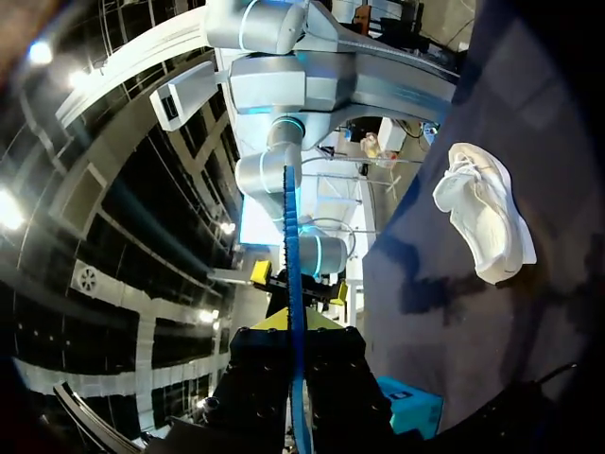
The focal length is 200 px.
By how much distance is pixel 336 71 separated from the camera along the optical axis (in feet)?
1.441

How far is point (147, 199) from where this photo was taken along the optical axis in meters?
3.447

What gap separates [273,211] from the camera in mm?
638

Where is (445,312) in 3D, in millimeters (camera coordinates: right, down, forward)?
(346, 194, 356)

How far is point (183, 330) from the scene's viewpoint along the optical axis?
476.1 centimetres

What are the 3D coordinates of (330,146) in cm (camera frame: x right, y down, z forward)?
(48.0, -138.8, 302.5)

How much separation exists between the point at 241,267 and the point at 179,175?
3.992 metres

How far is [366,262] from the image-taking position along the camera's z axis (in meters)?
1.061

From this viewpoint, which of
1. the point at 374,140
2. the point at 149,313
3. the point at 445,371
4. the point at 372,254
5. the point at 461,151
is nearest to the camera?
the point at 461,151

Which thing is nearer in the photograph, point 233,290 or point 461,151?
point 461,151

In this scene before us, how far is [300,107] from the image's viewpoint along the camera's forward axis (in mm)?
536

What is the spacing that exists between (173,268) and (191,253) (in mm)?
770

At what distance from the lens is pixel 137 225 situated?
3276 mm

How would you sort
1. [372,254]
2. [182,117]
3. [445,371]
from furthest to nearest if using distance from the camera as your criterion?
1. [372,254]
2. [182,117]
3. [445,371]

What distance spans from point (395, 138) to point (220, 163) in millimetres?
5291

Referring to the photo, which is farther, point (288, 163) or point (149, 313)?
point (149, 313)

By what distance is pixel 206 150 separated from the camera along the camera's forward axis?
16.060 ft

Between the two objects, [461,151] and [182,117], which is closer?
[461,151]

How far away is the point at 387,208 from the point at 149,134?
188.85 inches

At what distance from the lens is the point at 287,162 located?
504mm

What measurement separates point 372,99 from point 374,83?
0.302 ft

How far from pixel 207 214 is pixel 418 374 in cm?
612.8

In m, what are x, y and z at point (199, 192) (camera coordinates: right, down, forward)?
(-2.837, -1.097, 5.047)
